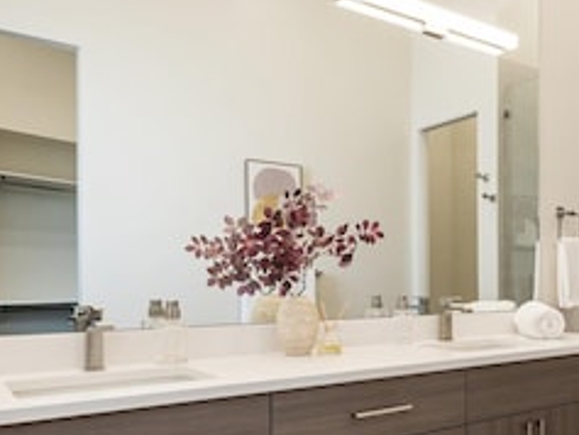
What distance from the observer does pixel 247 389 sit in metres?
1.68

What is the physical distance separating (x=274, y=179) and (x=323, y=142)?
26cm

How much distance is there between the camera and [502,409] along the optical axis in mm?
2069

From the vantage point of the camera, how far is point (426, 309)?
2675 mm

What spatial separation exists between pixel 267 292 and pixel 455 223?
0.94m

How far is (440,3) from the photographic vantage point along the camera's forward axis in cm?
285

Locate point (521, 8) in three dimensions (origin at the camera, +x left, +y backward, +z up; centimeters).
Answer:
(-110, -301, 100)

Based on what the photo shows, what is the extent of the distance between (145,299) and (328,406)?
28.5 inches

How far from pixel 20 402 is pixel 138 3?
52.2 inches

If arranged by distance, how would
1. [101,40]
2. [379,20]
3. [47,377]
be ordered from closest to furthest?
[47,377]
[101,40]
[379,20]

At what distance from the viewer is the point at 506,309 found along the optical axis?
2.85m

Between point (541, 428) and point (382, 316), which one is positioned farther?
point (382, 316)

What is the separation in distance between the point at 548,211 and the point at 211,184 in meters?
1.63

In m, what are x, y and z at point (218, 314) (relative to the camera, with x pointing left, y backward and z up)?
(0.21, -2.30, -0.33)

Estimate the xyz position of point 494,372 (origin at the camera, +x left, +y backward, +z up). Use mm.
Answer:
(-687, -2068, -528)

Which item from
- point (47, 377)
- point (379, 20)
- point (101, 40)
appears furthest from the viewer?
point (379, 20)

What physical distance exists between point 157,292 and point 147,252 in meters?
0.13

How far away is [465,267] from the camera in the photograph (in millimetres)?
2789

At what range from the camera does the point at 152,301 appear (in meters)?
2.21

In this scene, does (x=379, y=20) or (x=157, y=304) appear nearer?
(x=157, y=304)

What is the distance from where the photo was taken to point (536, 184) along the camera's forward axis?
2.98 meters

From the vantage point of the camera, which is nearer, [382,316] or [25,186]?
[25,186]

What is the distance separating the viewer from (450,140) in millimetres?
2819
